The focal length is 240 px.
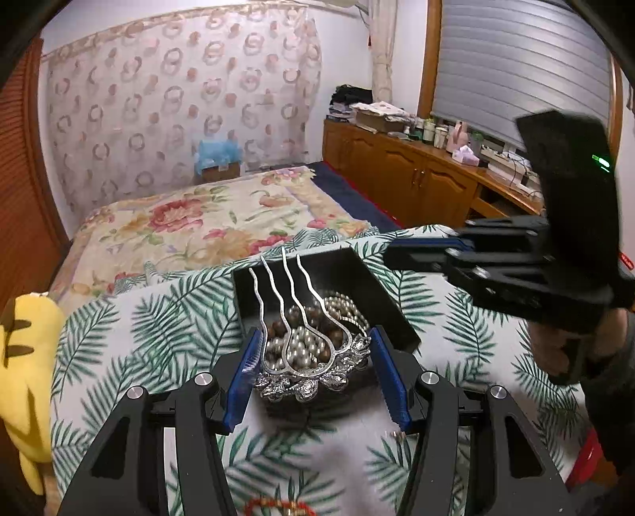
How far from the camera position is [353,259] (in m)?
0.25

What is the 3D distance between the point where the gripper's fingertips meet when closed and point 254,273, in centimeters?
11.9

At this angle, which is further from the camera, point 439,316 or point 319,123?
point 319,123

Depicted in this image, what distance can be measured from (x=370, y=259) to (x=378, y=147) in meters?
1.53

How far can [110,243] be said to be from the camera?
73.2cm

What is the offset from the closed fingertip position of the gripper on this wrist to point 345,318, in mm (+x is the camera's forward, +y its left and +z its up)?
(110, -29, -14)

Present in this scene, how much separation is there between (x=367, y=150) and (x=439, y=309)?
1677mm

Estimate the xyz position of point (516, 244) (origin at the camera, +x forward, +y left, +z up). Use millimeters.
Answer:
(127, -137, 18)

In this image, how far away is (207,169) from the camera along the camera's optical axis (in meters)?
1.56

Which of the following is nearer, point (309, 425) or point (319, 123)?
point (309, 425)

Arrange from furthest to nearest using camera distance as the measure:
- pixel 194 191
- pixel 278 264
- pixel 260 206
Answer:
pixel 194 191
pixel 260 206
pixel 278 264

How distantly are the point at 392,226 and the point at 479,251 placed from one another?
2.771 feet

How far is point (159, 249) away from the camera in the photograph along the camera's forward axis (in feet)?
2.47

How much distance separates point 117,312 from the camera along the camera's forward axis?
0.23 m

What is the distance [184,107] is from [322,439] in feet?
6.74

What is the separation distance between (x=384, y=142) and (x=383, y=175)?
0.24m

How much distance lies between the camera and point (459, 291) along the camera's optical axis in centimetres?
30.0

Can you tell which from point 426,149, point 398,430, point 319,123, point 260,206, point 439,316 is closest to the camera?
point 398,430

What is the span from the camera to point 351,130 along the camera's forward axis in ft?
5.66

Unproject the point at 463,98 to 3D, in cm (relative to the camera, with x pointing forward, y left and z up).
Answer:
(120.4, -105.9, 125.0)

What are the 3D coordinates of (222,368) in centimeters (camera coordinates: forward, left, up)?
(8.4, 3.6, -3.8)

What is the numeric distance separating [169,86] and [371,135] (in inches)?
61.87

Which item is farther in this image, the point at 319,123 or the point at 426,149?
the point at 319,123

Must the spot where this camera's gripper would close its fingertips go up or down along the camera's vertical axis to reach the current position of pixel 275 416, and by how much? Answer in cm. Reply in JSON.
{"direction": "down", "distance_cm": 8.7}

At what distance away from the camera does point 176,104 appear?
1277 millimetres

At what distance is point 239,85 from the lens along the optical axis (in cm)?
142.8

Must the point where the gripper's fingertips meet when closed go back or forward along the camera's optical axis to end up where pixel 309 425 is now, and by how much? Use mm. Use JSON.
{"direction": "forward", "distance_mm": 41}
